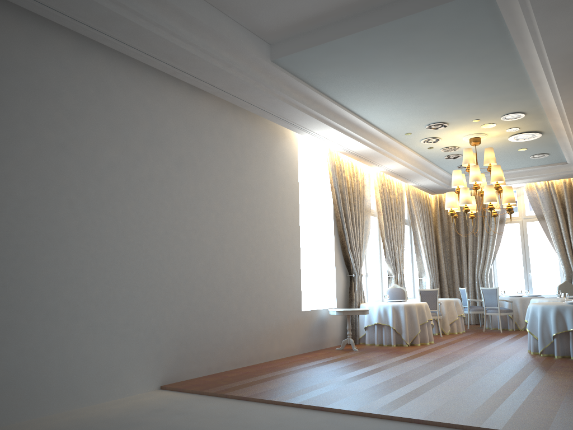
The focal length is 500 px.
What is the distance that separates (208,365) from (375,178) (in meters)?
7.10

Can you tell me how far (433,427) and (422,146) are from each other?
7961mm

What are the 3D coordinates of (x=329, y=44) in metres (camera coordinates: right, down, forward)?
(0.56, -2.22, 6.47)

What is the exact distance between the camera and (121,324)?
5.89 metres

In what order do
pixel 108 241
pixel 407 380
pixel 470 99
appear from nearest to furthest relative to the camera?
pixel 108 241 → pixel 407 380 → pixel 470 99

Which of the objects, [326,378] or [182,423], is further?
[326,378]

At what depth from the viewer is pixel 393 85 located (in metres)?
7.85

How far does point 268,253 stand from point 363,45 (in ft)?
12.3

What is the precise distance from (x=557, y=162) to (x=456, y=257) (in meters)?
3.98

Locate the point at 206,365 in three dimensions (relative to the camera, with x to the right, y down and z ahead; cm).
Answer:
(-113, 212, 700)

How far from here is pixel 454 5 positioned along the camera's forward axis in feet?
18.5

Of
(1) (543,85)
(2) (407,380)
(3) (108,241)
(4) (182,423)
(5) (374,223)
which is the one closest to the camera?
(4) (182,423)

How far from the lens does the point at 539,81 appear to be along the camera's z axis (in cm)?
767

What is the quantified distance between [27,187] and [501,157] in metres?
10.9

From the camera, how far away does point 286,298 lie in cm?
885

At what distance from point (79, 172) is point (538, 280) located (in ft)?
63.9

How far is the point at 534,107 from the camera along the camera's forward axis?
8.93 meters

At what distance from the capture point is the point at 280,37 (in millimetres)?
6729

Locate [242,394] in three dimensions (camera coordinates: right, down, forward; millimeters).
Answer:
(-509, 2053, 5681)

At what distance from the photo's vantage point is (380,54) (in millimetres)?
6778

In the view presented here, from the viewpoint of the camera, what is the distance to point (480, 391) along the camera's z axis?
5.58m

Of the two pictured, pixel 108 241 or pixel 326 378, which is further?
pixel 326 378

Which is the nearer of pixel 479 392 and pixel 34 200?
pixel 34 200
